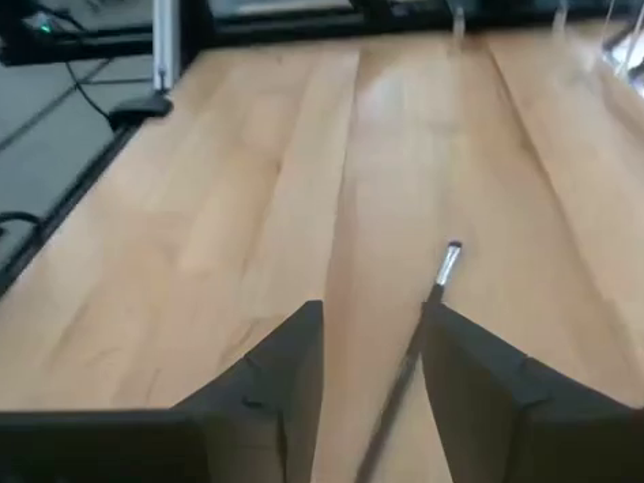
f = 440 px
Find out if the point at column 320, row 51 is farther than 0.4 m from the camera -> Yes
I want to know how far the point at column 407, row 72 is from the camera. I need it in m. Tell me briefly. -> From the lens, the point at column 407, row 72 is about 0.432 m away.
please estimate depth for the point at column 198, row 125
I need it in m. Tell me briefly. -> The camera sees the point at column 198, row 125 at a depth of 0.401 m.
